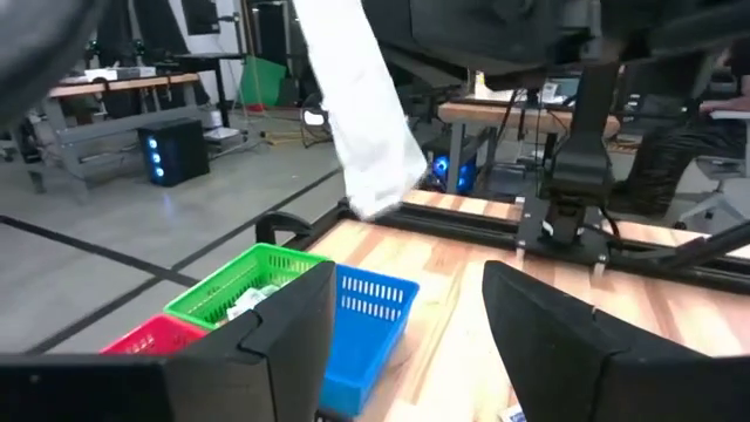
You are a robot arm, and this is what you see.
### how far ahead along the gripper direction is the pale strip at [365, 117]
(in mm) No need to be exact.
16mm

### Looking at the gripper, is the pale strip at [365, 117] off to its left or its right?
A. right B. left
B. left

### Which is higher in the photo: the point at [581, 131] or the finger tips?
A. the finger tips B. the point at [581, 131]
B. the point at [581, 131]

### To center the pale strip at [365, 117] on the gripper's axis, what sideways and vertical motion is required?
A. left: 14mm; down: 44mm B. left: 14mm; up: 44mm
B. left: 14mm; up: 44mm

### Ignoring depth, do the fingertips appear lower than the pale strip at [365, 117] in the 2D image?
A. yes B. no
A. yes

